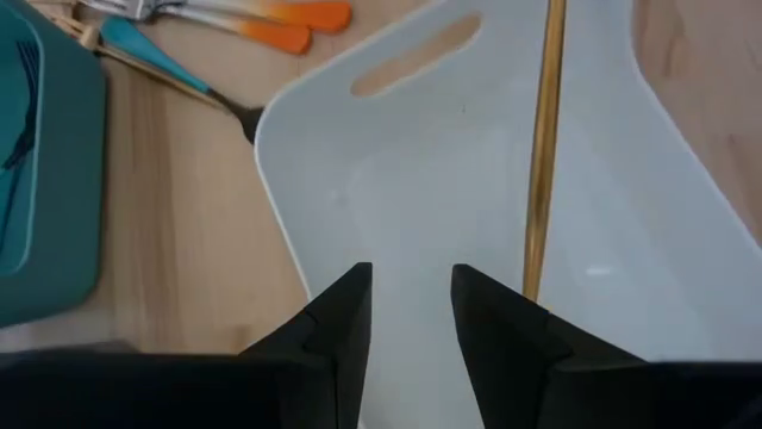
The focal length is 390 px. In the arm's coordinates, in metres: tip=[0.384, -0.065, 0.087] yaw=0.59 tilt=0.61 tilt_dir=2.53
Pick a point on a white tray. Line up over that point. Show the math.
White tray: at (395, 167)
Going straight down, the gripper lands at: (448, 294)
Offset right in the picture ≈ -0.026 m
Offset up in the picture ≈ 0.069 m
Picture right, in the arm's axes = (cos(yaw), sin(yaw)) = (cos(0.59), sin(0.59)) = (0.831, 0.556)
Picture up, in the arm's axes = (-sin(yaw), cos(yaw)) = (-0.556, 0.831)
Move = offset right × picture right + offset up × picture up = -0.026 × (0.831, 0.556) + 0.069 × (-0.556, 0.831) = (-0.060, 0.043) m
Goal = tip + move = (0.384, -0.065) + (-0.060, 0.043) = (0.324, -0.022) m
Distance to move = √((-0.060)² + 0.043²) = 0.074 m
Lined up before the move (within 0.02 m)? 0.074 ≥ 0.02, so no
